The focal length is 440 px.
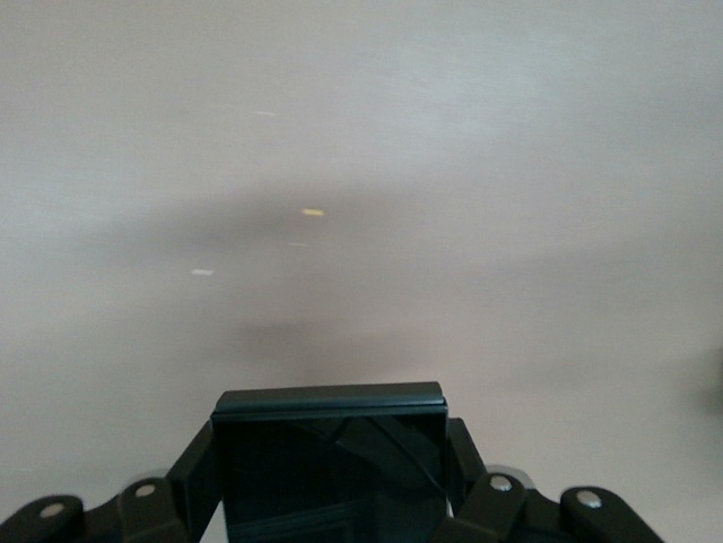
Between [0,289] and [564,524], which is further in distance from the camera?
[0,289]

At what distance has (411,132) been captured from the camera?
0.834ft

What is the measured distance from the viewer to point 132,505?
0.335ft

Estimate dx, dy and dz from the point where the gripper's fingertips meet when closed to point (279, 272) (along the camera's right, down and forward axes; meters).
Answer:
(-0.043, -0.061, 0.112)

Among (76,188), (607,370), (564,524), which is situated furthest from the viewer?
(607,370)

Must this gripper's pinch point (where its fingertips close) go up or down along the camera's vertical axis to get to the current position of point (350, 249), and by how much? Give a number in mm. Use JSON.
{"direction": "up", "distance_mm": 75}

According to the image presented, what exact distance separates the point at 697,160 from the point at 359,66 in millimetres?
207

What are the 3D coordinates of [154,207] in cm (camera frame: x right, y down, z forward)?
(-12.8, -4.0, 26.5)

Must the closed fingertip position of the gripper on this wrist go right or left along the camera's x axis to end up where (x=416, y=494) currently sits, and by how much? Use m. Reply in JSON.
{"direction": "right", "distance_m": 0.027}

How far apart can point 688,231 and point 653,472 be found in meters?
0.18

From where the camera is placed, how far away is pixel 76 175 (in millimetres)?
261

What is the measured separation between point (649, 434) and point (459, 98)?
0.869ft

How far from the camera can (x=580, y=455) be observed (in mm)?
309

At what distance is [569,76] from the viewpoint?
0.25m

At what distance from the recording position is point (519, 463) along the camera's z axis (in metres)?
0.31

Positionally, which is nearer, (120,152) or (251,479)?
(251,479)

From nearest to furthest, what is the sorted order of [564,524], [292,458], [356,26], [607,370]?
[564,524], [292,458], [356,26], [607,370]

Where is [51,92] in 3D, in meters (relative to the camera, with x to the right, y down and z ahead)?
(-0.180, -0.104, 0.249)

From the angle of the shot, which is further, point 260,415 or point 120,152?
point 120,152

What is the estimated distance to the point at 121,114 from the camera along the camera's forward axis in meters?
0.25

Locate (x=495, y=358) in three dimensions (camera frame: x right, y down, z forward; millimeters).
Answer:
(87, 56, 291)

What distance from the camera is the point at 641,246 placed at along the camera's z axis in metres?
0.27

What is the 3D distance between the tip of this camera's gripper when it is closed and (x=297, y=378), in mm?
136

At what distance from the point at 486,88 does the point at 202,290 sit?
210 mm

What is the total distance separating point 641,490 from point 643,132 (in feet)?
0.83

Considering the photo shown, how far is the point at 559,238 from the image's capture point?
0.27 metres

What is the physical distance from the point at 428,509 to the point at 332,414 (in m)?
0.04
